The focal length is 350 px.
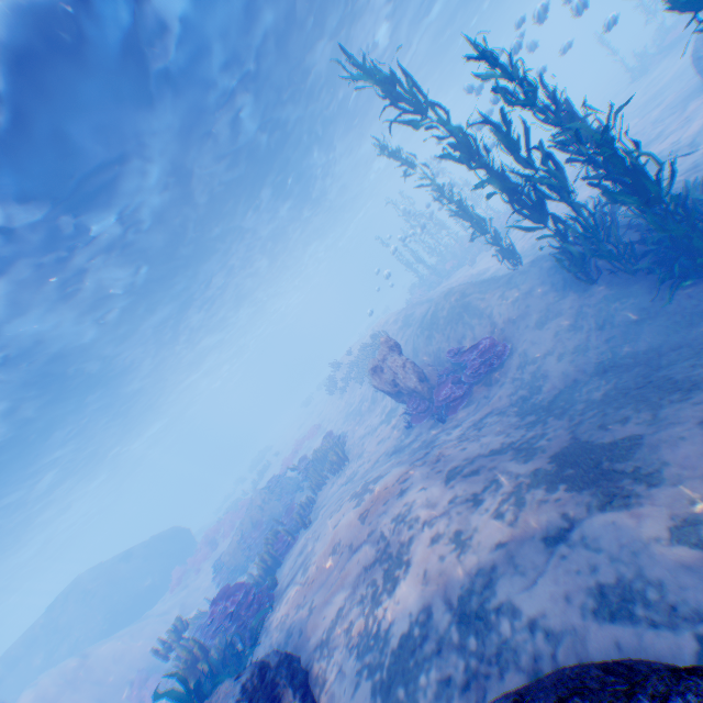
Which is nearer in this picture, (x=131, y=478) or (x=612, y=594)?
(x=612, y=594)

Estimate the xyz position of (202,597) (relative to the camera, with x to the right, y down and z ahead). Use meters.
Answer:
(-7.95, 13.11, 18.77)

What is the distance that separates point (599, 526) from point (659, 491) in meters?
0.68

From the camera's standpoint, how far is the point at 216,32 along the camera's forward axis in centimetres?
1018

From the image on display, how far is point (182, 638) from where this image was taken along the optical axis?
1067 cm

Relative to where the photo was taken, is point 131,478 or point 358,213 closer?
point 358,213

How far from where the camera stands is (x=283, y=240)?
31000mm

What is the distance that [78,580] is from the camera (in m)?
26.1

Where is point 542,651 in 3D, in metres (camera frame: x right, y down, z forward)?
(1.63, 2.57, 3.01)

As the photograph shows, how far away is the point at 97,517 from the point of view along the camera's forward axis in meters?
58.7

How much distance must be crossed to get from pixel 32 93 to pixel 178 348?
23.0 metres

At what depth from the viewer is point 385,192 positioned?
198 feet

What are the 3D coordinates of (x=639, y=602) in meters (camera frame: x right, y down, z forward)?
(2.34, 2.04, 2.85)

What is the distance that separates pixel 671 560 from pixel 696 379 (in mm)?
3041

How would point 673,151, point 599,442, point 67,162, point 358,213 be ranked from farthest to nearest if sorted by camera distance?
point 358,213 → point 673,151 → point 67,162 → point 599,442

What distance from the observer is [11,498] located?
890 inches

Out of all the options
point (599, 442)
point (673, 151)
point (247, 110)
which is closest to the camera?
point (599, 442)

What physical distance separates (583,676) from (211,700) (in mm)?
4912

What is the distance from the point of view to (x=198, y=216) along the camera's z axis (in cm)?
1659

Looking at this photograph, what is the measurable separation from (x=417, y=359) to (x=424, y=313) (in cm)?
314

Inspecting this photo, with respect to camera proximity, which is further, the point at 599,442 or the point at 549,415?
the point at 549,415

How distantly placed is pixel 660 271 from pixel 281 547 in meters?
13.4

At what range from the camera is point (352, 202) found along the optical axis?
4356 centimetres
